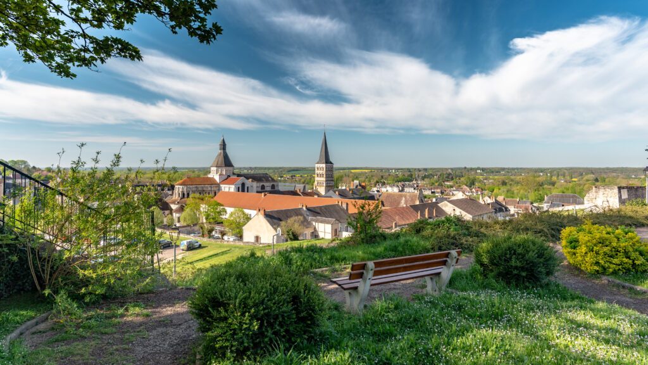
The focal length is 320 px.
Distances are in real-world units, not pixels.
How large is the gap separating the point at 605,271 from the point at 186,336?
27.5 feet

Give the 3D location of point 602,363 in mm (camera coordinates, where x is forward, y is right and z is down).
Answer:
(3031, 2612, 1693)

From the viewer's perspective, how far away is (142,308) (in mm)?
5039

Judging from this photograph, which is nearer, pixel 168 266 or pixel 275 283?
pixel 275 283

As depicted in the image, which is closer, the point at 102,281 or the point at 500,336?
the point at 500,336

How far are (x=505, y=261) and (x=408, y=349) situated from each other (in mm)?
3842

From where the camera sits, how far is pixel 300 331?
333 centimetres

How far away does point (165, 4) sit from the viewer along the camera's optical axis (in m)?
3.92

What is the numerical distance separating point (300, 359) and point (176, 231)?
16.8 ft

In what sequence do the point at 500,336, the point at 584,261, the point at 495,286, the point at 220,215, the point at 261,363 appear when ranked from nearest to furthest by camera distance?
the point at 261,363 < the point at 500,336 < the point at 495,286 < the point at 584,261 < the point at 220,215

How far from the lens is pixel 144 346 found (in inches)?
147

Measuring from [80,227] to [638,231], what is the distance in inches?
664

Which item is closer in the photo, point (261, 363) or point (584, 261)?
point (261, 363)

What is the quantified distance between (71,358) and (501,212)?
66544 mm

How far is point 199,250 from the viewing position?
31734mm

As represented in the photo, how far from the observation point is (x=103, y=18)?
431 centimetres

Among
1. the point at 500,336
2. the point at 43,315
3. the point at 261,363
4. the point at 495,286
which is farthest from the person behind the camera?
the point at 495,286

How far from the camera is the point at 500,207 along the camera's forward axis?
61031 millimetres

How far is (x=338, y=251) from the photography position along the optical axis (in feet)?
28.3

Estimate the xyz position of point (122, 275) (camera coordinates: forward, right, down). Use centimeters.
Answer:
(528, -329, 152)

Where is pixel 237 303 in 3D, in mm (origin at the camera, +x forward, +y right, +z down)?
(3096, -827, 1154)

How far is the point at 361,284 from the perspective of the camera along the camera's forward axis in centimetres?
448

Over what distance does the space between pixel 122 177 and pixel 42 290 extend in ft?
6.74
